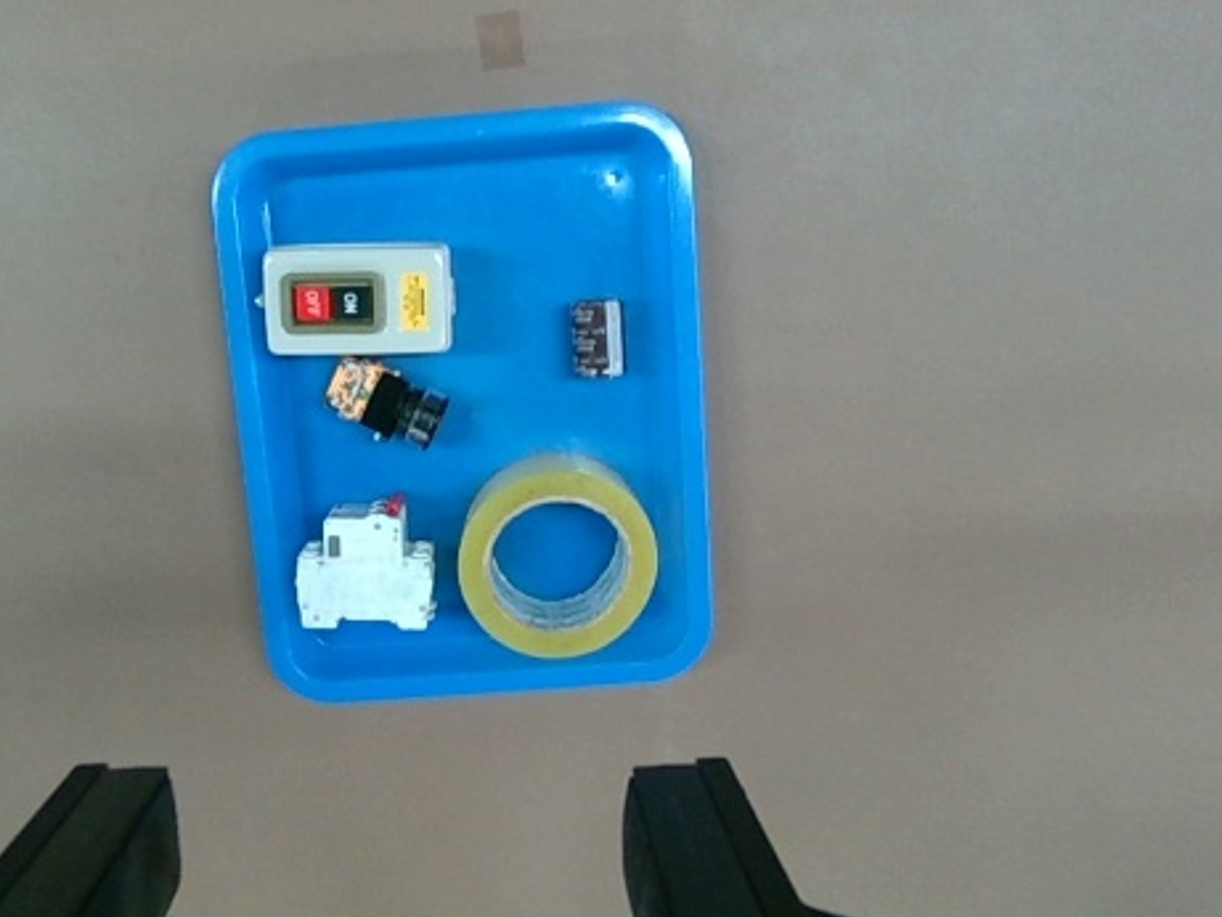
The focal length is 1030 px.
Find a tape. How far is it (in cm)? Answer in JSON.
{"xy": [579, 624], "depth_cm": 59.3}
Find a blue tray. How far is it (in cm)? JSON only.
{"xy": [555, 205], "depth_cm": 59.1}
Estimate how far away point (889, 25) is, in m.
0.567
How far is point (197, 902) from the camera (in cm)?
68.2
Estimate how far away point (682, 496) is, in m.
0.595
